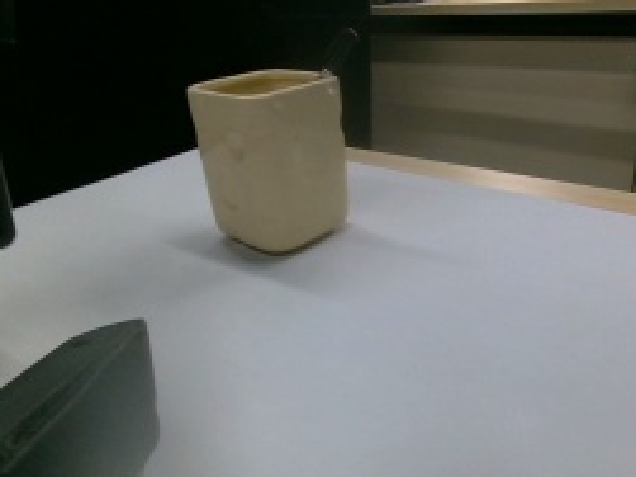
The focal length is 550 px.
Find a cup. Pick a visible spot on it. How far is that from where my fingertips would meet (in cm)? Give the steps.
Where the fingertips would meet: pixel (415, 333), depth: about 11.2 cm
Cup: pixel (267, 112), depth: about 33.0 cm
Forward = object depth - fingertip depth = 33.0 - 11.2 = 21.8 cm
Right of the fingertips: about -7.1 cm
Down from the fingertips: about -11.9 cm
Straight-line distance = sqrt(forward^2 + right^2 + down^2) = sqrt(21.8^2 + (-7.1)^2 + (-11.9)^2) = 25.8 cm
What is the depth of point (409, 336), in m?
0.292
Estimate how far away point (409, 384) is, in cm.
25.9
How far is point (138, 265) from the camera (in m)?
0.388
